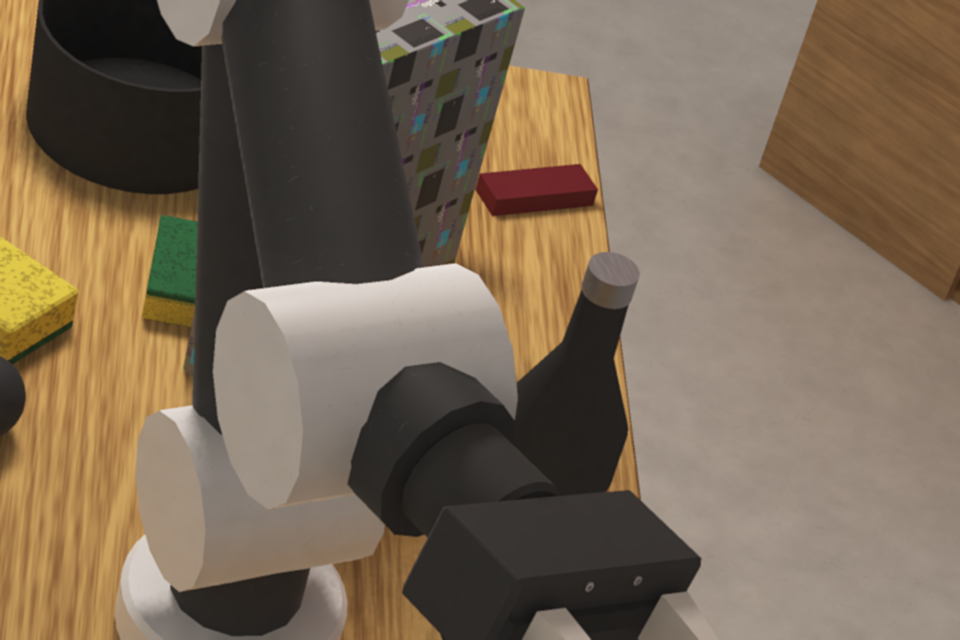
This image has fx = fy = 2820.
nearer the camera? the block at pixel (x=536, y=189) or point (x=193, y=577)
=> point (x=193, y=577)
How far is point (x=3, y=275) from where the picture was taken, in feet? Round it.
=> 6
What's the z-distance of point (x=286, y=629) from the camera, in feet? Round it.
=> 6
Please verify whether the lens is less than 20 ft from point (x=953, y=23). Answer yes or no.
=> Yes.
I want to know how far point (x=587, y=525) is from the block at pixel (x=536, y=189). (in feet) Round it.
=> 3
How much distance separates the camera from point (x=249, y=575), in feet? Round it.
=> 5
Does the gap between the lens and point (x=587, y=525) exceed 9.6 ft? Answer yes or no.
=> No.
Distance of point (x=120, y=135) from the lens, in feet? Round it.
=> 7
